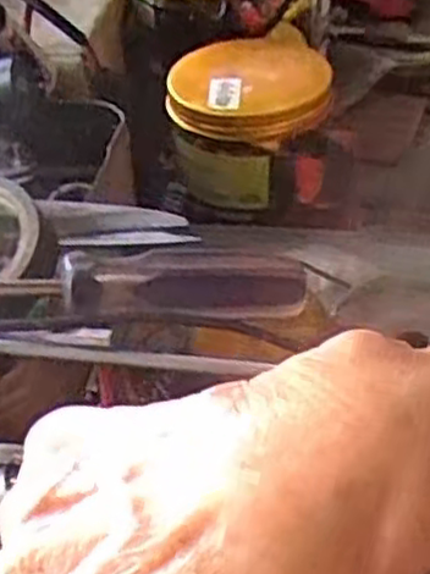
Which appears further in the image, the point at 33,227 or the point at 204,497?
the point at 33,227

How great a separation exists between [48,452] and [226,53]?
1.067 ft

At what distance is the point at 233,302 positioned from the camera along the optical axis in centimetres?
32.0

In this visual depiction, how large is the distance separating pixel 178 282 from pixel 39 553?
0.159 metres

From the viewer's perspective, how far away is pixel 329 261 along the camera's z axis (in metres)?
0.424

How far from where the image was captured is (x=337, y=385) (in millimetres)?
169

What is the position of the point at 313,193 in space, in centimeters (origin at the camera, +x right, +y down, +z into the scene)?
(5.2, -4.8, 47.0)

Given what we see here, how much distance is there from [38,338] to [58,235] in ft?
0.191

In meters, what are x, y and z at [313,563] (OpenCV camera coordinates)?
(0.018, 0.051, 0.150)

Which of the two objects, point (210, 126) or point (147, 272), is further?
point (210, 126)

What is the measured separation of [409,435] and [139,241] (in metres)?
0.204

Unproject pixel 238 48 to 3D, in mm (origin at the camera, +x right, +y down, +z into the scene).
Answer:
(12, -123, 473)

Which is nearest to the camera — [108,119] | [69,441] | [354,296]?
[69,441]

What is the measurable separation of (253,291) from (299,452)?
167mm

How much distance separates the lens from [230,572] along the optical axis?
0.152 metres

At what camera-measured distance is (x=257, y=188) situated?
45.3 cm

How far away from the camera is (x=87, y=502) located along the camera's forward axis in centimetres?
17.0

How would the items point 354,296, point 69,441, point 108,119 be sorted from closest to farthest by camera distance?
1. point 69,441
2. point 354,296
3. point 108,119

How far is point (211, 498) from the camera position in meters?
0.158

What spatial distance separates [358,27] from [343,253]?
0.449m

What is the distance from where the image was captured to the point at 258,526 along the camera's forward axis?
15.3 cm

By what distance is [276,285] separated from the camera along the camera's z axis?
1.065 feet

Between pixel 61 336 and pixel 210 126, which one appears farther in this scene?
pixel 210 126
